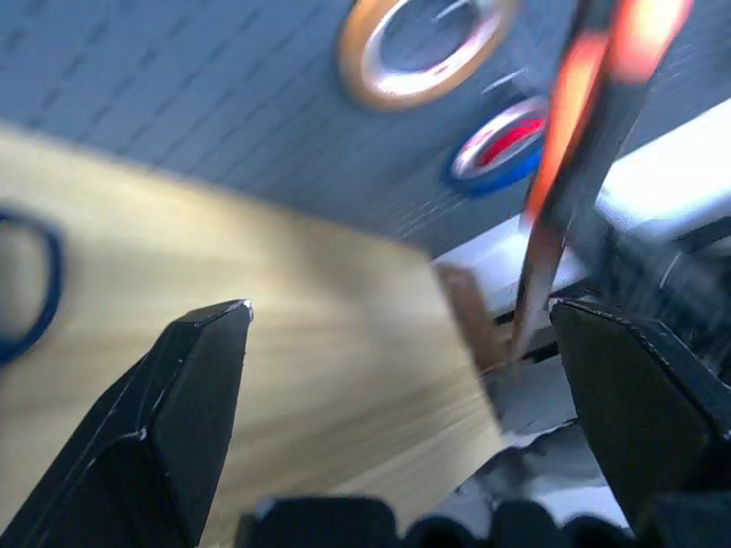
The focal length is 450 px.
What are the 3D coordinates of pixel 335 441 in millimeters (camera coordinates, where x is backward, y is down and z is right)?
(-327, 121, -22)

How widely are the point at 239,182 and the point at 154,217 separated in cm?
7.7

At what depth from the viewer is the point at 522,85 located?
353mm

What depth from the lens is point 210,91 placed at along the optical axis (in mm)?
259

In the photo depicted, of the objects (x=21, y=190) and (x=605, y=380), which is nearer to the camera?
(x=605, y=380)

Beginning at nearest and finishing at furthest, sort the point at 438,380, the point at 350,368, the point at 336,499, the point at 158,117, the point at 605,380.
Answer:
the point at 336,499, the point at 605,380, the point at 158,117, the point at 350,368, the point at 438,380

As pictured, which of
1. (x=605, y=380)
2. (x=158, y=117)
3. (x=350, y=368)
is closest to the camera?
(x=605, y=380)

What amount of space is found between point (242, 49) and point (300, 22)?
3.4 cm

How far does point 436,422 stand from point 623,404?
1.336 ft

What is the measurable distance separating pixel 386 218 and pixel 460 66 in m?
0.22

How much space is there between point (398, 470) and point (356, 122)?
0.28 metres

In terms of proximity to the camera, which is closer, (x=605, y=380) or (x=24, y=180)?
(x=605, y=380)

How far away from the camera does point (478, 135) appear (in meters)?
0.40

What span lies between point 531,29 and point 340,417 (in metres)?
0.30

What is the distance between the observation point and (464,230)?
61.7cm

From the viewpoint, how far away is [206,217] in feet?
1.06

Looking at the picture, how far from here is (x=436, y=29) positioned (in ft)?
0.87

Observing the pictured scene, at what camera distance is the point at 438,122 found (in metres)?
0.36

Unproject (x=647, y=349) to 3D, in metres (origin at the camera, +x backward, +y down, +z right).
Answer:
(-0.073, 0.012, 0.046)

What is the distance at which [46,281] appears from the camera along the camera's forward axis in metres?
0.22

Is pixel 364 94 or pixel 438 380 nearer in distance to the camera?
pixel 364 94

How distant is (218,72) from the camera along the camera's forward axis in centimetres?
24.8

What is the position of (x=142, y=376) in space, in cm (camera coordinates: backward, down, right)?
(-6.9, 1.6, -3.4)
